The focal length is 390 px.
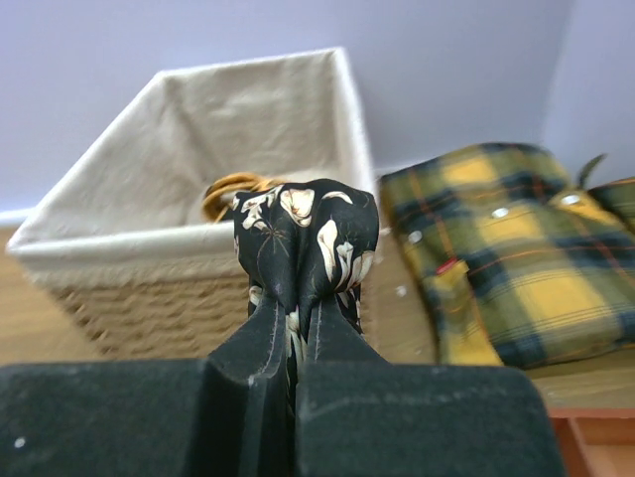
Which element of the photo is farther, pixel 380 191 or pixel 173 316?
pixel 380 191

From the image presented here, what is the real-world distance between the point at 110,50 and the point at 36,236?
0.341 meters

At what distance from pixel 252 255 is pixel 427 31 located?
0.490m

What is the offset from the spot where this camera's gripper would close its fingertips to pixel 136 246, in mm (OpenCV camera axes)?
(-113, -16, 103)

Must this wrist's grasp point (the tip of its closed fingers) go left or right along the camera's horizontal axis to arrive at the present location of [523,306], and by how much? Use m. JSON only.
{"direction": "right", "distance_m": 0.177}

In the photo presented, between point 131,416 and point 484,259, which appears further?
point 484,259

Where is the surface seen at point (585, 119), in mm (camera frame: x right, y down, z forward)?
(336, -153, 487)

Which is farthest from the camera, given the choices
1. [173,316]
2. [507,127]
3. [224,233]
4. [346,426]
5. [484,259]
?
[507,127]

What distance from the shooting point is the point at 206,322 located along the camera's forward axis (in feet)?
1.028

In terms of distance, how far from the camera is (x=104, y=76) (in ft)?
1.707

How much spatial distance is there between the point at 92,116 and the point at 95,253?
396 millimetres

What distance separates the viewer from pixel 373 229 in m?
0.131

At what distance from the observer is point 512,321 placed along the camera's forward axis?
0.323 m

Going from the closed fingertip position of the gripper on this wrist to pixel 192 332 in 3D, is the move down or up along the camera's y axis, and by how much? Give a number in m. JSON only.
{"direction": "down", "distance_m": 0.056}

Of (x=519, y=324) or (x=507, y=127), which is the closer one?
(x=519, y=324)

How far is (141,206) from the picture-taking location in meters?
0.411

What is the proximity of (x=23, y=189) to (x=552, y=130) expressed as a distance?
831mm

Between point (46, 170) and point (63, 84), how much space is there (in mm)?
154

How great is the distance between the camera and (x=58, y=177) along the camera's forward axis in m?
0.615

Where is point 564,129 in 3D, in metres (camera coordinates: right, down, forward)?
(0.338, -0.154, 0.535)

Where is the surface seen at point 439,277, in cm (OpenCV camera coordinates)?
(12.1, 3.8, 39.5)

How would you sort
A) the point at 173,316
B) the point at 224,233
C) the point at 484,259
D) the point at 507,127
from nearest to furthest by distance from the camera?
the point at 224,233 → the point at 173,316 → the point at 484,259 → the point at 507,127

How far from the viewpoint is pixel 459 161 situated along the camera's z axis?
0.508 m

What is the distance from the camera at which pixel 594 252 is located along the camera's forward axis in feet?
1.161

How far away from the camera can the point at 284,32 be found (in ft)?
1.621

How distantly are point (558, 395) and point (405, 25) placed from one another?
1.469ft

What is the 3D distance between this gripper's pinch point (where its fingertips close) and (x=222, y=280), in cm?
14.5
